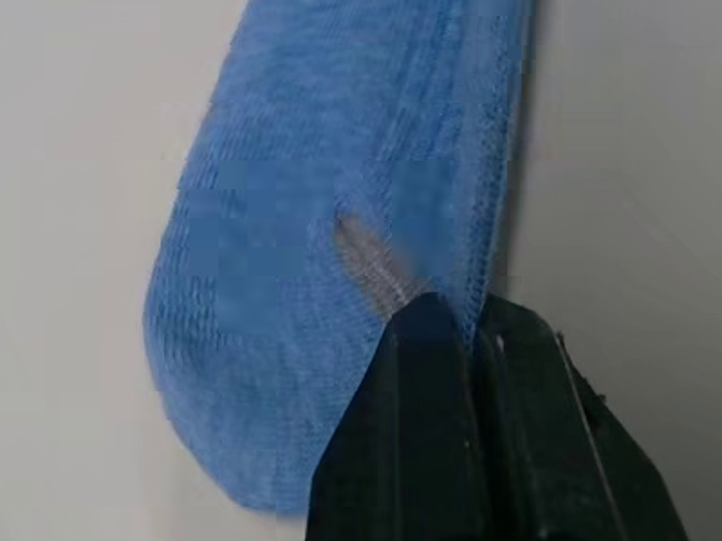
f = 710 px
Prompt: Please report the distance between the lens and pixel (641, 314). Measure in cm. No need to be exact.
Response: ~9 cm

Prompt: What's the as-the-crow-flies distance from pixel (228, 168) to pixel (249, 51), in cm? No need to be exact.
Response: ~3 cm

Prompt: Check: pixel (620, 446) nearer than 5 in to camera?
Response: yes

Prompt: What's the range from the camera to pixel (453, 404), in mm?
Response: ~70 mm

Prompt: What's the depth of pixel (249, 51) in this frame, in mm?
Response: ~141 mm

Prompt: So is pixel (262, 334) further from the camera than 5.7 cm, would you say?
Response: yes

